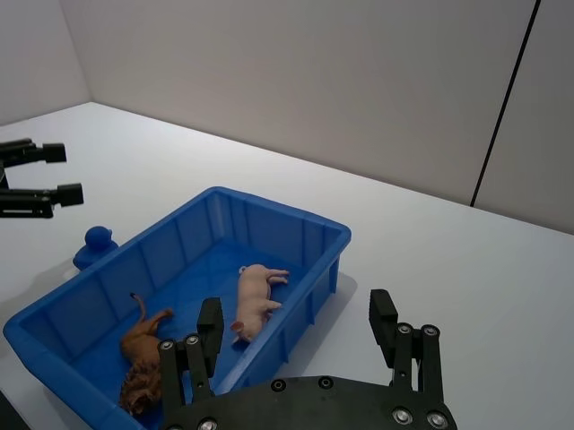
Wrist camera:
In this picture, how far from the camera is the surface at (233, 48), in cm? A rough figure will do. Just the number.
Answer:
61
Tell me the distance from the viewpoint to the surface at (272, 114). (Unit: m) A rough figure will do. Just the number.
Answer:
0.63
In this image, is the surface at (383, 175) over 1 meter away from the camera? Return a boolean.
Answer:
False
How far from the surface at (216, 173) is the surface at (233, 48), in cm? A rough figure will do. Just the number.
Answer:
22
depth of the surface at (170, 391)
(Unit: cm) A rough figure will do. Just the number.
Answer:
13
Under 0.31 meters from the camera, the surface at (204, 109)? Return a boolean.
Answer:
False
